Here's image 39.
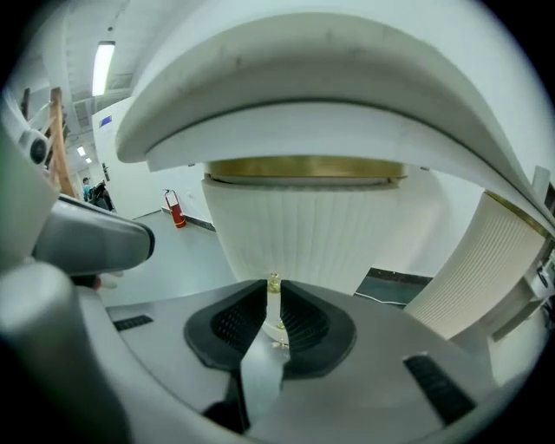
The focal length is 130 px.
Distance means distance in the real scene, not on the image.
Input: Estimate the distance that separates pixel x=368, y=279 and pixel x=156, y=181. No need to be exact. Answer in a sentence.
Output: My estimate is 273 cm.
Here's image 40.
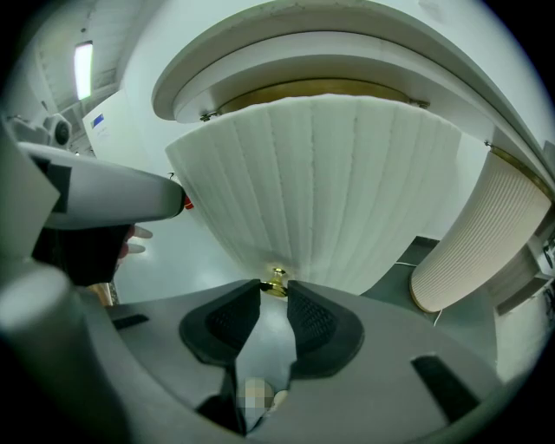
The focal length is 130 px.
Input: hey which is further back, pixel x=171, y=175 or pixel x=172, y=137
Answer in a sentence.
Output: Pixel x=171, y=175 is further.
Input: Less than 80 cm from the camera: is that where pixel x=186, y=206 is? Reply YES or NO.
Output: NO
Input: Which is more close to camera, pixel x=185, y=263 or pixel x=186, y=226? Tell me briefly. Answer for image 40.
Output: Should be pixel x=185, y=263.
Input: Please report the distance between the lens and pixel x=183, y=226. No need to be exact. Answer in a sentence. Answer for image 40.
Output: I'd say 121 cm.
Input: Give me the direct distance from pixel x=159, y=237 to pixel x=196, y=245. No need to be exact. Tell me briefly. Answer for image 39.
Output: About 64 cm apart.
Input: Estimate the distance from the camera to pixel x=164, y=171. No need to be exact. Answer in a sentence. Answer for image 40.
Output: The camera is 158 cm from pixel x=164, y=171.
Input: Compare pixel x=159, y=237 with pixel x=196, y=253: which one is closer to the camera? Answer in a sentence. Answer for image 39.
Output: Pixel x=196, y=253 is closer.
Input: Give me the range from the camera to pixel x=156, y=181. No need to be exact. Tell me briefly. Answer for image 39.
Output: Maybe 155 cm.
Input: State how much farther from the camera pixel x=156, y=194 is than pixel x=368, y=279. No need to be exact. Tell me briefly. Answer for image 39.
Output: Estimated 108 cm.
